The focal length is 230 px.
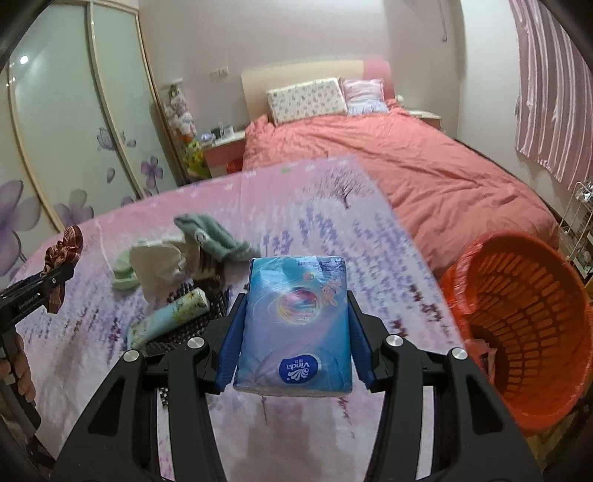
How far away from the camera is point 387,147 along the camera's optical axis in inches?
45.49

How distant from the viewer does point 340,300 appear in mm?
102

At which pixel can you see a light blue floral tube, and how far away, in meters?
(168,316), 0.183 meters

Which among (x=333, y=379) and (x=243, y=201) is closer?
(x=333, y=379)

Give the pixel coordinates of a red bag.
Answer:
(526, 314)

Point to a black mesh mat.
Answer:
(185, 327)

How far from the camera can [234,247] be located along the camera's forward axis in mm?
237

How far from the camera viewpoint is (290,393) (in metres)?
0.084

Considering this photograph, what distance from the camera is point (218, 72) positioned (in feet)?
5.282

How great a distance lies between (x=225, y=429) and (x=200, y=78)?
2399mm

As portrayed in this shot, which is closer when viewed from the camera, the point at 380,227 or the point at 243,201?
the point at 380,227

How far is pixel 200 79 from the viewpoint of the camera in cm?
161.8

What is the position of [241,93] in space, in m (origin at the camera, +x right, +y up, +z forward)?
(-0.528, 1.401, 1.790)

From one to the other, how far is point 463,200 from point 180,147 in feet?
7.619

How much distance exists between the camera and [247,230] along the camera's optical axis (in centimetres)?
30.1

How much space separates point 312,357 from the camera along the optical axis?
89mm

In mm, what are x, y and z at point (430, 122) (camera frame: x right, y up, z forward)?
(1359, 1206, 1809)

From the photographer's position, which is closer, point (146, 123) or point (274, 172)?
point (274, 172)

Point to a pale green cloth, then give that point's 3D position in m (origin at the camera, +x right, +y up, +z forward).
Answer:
[125, 276], at (-0.239, -0.049, 0.249)

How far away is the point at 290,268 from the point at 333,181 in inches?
11.24

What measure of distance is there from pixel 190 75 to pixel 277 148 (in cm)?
136.8
